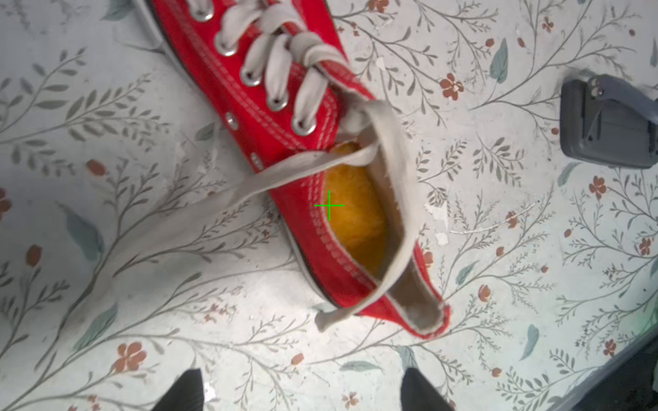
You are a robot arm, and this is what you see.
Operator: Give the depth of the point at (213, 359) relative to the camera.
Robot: approximately 16.5 centimetres
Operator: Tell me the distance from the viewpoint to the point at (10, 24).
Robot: approximately 13.3 centimetres
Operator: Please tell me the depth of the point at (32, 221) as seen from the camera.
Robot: approximately 13.5 centimetres
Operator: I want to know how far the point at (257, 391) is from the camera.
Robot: approximately 17.4 centimetres
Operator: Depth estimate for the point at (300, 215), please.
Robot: approximately 13.4 centimetres
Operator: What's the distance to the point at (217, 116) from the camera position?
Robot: approximately 16.9 centimetres
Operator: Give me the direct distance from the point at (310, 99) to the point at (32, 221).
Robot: approximately 14.5 centimetres
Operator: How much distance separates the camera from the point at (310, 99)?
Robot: approximately 11.8 centimetres
